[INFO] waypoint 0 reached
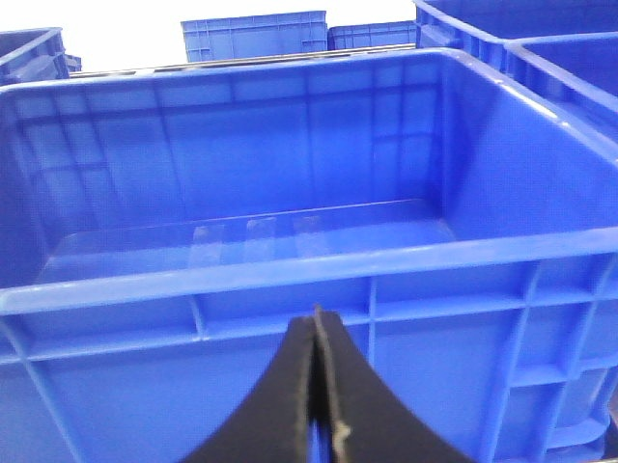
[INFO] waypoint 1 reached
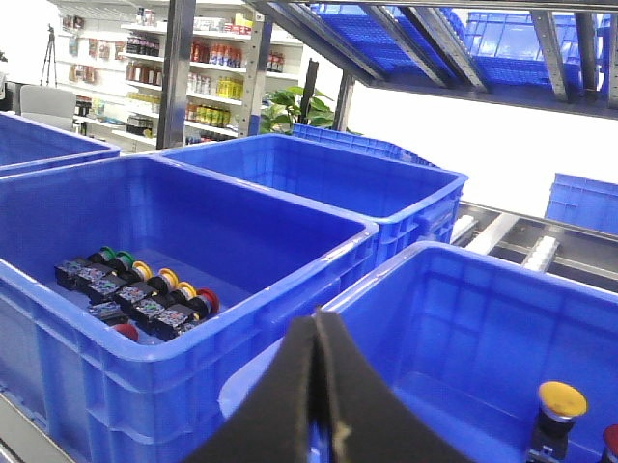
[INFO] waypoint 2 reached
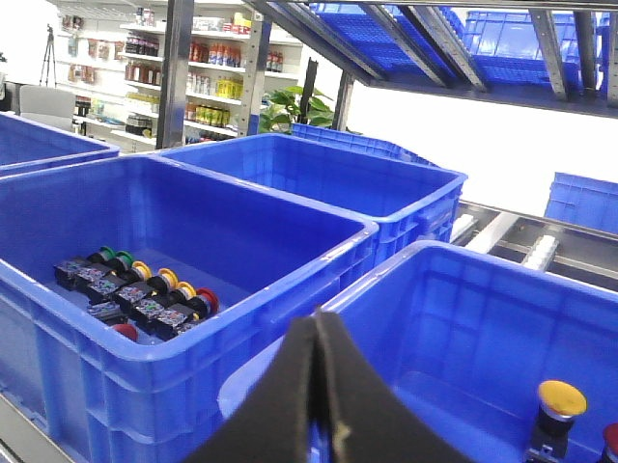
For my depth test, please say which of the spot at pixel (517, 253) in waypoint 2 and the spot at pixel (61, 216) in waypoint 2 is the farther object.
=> The spot at pixel (517, 253) in waypoint 2
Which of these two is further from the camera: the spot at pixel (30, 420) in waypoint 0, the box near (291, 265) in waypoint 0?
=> The spot at pixel (30, 420) in waypoint 0
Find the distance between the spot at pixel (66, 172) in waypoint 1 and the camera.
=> 646 millimeters
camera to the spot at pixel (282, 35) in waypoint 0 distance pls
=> 1415 millimeters
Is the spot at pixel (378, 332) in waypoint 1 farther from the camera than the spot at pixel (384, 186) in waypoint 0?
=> No
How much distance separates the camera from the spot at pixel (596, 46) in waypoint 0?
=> 458 millimeters
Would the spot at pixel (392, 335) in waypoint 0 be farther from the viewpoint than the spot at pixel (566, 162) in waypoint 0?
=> No
